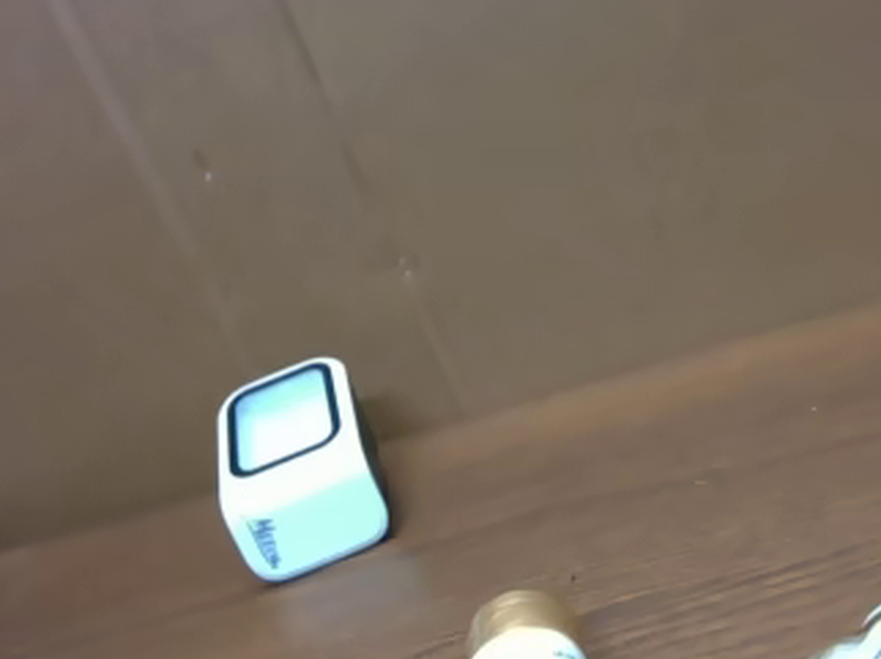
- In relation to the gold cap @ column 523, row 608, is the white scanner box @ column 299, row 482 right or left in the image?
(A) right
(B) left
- B
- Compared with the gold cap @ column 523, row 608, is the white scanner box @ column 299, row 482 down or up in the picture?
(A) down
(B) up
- B
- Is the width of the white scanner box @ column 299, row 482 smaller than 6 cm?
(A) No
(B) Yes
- A
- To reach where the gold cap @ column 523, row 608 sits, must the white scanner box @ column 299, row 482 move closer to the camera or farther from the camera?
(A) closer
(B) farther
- A
